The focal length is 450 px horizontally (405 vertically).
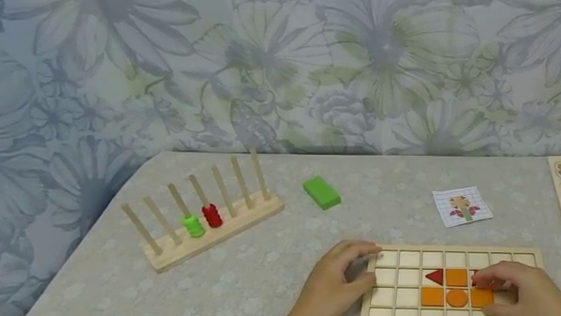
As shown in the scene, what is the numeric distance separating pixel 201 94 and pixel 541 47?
48.6cm

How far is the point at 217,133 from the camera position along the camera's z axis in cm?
78.0

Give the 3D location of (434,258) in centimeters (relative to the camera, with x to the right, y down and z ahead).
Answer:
(18.9, 14.4, 54.5)

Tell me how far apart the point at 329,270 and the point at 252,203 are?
195 mm

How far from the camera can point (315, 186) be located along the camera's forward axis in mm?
671

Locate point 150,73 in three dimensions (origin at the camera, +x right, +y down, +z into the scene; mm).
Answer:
(-173, -132, 712)

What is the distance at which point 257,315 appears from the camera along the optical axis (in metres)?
0.543

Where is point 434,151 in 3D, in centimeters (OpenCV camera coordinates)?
(24.4, -1.3, 69.9)

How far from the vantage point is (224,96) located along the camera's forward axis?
0.712 m

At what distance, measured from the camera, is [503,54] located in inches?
21.75

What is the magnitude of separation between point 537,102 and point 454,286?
1.041ft

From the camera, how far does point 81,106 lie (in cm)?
72.0

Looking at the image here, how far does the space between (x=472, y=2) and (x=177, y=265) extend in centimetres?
52.2

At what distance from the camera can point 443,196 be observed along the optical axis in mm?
620

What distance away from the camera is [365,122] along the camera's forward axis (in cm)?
71.2

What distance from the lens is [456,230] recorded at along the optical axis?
574 millimetres

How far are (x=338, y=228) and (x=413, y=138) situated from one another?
8.19 inches
